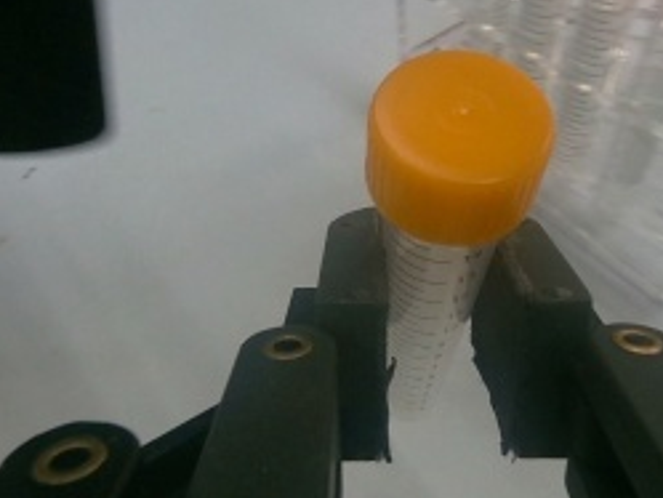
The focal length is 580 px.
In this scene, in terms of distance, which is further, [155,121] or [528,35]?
[155,121]

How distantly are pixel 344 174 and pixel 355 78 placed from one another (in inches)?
2.70

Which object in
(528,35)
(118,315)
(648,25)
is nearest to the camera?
(648,25)

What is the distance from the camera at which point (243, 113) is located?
30.0 cm

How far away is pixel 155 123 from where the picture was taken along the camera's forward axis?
0.302 meters

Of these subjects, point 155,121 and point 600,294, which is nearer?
point 600,294

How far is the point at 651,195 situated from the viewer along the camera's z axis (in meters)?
0.193

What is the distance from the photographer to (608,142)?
194 millimetres

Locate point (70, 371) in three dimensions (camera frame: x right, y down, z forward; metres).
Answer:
(-0.097, 0.046, 0.224)

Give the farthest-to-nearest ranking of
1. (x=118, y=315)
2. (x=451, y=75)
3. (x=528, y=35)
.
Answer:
(x=118, y=315), (x=528, y=35), (x=451, y=75)

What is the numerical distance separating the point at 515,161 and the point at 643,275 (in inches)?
7.48

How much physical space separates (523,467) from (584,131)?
0.119 metres

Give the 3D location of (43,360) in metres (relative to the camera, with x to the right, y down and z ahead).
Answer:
(-0.108, 0.043, 0.228)

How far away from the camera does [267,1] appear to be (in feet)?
1.176

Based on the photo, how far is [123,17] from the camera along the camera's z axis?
36.6 cm

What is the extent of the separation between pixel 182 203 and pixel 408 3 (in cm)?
13.3

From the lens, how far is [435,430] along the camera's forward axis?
19.0 cm

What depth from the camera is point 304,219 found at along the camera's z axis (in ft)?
0.830

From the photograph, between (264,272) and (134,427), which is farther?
(264,272)

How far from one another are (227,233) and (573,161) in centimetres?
14.5

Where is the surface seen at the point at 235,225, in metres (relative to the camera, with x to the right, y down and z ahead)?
(-0.041, -0.010, 0.256)

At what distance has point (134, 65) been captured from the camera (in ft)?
1.099

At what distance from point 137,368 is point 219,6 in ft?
0.779
